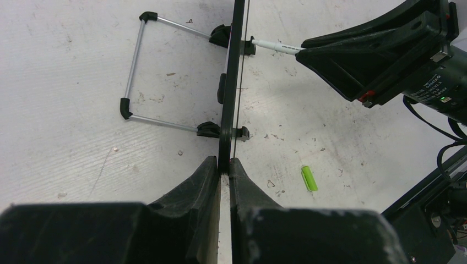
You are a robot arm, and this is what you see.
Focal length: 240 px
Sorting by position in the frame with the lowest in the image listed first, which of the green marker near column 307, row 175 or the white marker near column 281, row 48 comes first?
the green marker
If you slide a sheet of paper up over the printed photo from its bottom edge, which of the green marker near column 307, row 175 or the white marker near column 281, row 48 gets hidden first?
the green marker
